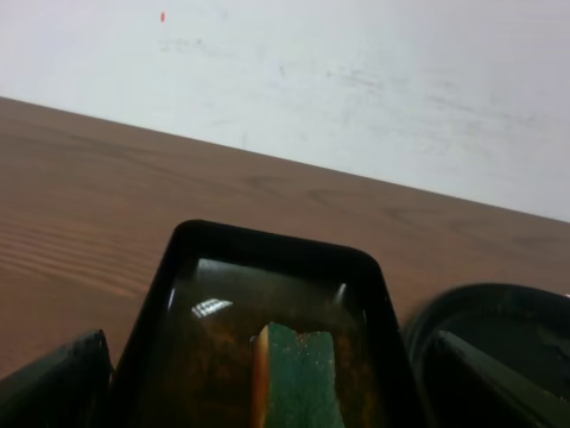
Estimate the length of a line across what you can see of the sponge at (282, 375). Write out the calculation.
Real span: about 5.4 cm
Endpoints: (253, 375), (334, 375)
Span in the image = 334 - 253 = 81 px
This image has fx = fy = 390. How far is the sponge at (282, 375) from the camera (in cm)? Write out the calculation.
Distance = focal length * real span / span in the image = 390 * 5.4 / 81 = 26.0 cm
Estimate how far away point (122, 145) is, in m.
0.534
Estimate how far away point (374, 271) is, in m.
0.342
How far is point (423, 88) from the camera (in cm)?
53.9
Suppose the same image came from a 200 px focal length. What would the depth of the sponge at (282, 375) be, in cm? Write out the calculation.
Distance = focal length * real span / span in the image = 200 * 5.4 / 81 = 13.3 cm
